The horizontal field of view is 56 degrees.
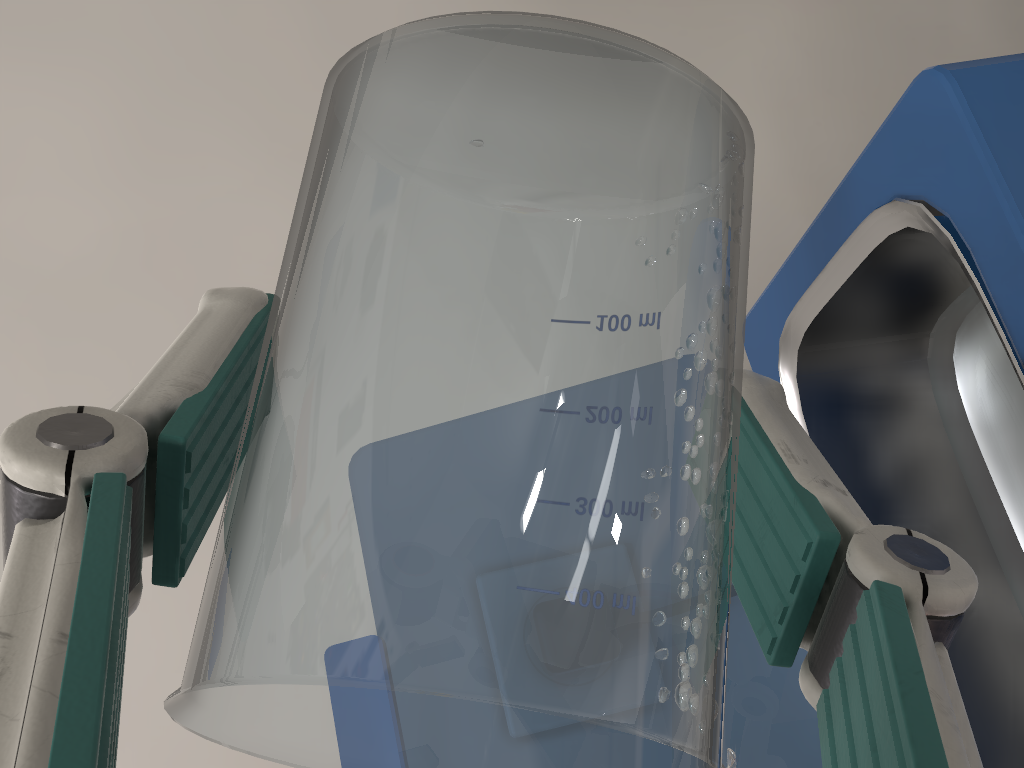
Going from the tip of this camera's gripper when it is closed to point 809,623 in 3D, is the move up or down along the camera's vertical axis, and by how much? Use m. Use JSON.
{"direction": "down", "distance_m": 0.029}

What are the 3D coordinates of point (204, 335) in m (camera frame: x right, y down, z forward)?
(-0.049, -0.008, 0.154)

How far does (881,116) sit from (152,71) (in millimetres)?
488

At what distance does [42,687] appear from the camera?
8.3 cm

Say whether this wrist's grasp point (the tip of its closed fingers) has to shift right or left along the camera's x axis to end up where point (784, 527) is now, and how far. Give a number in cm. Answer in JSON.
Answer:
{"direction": "right", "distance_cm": 4.4}

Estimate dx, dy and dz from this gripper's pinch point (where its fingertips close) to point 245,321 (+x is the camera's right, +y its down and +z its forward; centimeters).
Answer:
(-4.1, -1.8, -1.0)

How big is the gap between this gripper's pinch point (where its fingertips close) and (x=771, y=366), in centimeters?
11.4

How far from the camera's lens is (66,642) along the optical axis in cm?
8.9

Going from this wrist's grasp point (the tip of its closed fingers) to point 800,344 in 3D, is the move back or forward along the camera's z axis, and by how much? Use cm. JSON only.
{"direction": "forward", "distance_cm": 7.2}

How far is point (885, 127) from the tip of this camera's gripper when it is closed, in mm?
97

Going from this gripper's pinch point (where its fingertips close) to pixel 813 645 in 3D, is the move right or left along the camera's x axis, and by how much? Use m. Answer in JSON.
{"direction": "right", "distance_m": 0.047}

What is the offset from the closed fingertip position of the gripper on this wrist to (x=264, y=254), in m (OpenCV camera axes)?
(-0.146, -0.085, 0.411)

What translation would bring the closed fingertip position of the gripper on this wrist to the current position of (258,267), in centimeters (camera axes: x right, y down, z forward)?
(-14.8, -7.7, 40.7)

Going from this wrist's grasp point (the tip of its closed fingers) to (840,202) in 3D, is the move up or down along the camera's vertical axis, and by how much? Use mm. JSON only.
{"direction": "up", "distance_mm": 47}

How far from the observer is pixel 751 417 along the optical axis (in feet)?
0.547

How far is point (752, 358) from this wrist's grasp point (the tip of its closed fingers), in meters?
0.122

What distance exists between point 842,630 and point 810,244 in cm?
11.8

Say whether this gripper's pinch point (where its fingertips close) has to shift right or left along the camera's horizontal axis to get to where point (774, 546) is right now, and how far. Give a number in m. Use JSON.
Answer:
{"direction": "right", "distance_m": 0.043}

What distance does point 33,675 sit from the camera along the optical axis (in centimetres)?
8.5

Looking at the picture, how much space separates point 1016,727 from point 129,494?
206mm
